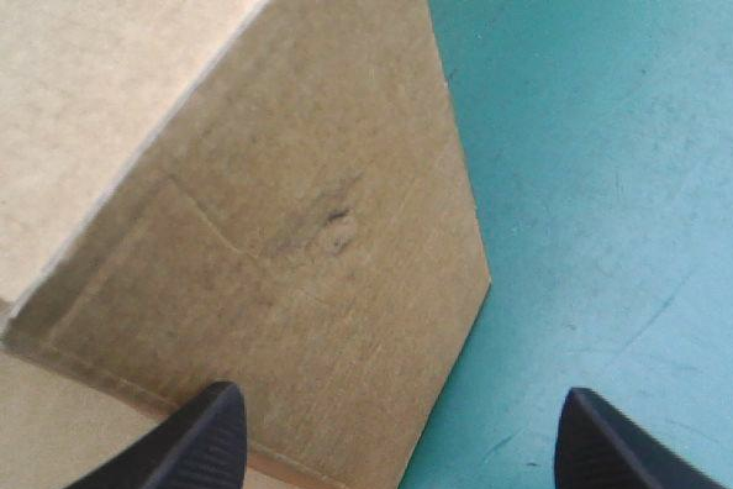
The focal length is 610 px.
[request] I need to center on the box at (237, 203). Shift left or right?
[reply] left
